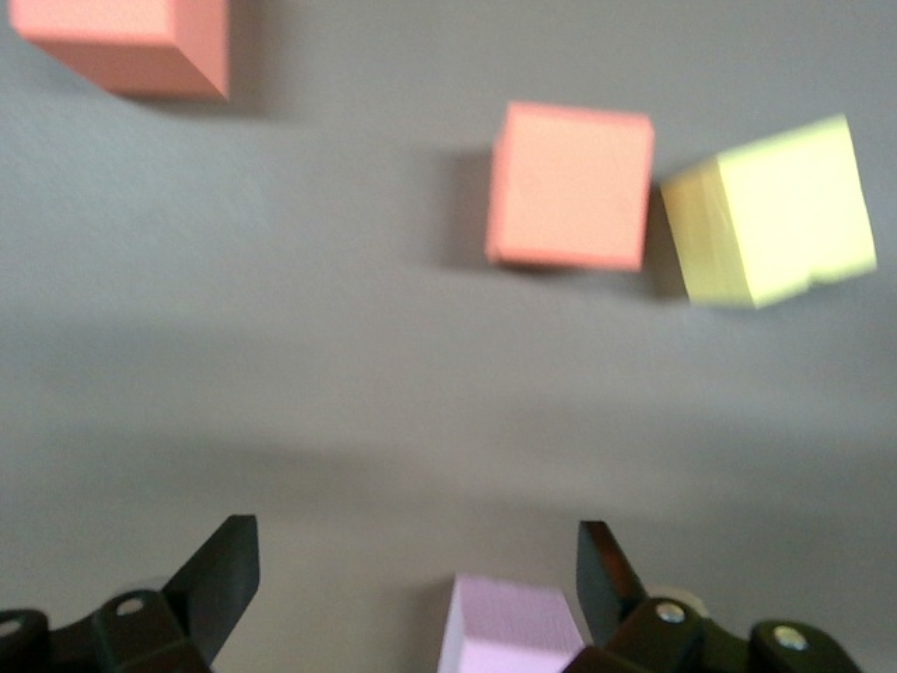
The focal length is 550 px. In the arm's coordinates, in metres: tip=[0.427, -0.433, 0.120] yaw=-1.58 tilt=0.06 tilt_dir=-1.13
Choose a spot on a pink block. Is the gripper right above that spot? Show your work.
Pink block: at (508, 626)
Spot straight below the gripper: (422, 443)
Offset right in the picture ≈ 0.040 m
Offset up in the picture ≈ -0.084 m
Picture right, in the arm's axes = (cos(yaw), sin(yaw)) = (cos(-1.58), sin(-1.58)) = (-0.009, -1.000)
Picture up, in the arm's axes = (-sin(yaw), cos(yaw)) = (1.000, -0.009)
Move = offset right × picture right + offset up × picture up = 0.040 × (-0.009, -1.000) + (-0.084) × (1.000, -0.009) = (-0.084, -0.039) m
New position = tip + move = (0.427, -0.433) + (-0.084, -0.039) = (0.343, -0.472) m
Length of the move = √((-0.084)² + (-0.039)²) = 0.093 m
Lined up (within 0.02 m)? 0.093 ≥ 0.02, so no
